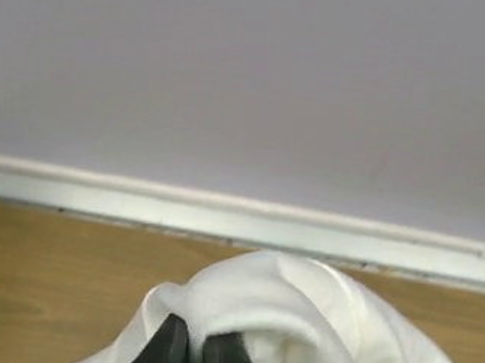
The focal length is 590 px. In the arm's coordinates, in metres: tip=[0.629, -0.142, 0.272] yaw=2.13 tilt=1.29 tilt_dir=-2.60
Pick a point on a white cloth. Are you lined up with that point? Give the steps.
White cloth: at (283, 306)
Where the gripper would land, going straight down: (199, 328)
Gap right in the picture: about 0.022 m
Gap up in the picture: about 0.006 m
Picture right, in the arm's axes = (cos(yaw), sin(yaw)) = (cos(2.13), sin(2.13)) = (-0.531, 0.848)
Picture up, in the arm's axes = (-sin(yaw), cos(yaw)) = (-0.848, -0.531)
Move = gap right * picture right + gap up * picture up = 0.022 * (-0.531, 0.848) + 0.006 * (-0.848, -0.531) = (-0.017, 0.015) m
New position = tip + move = (0.629, -0.142) + (-0.017, 0.015) = (0.612, -0.127) m
Distance to move = sqrt((-0.017)^2 + 0.015^2) = 0.023 m
Lined up (within 0.02 m)? 0.023 >= 0.02, so no
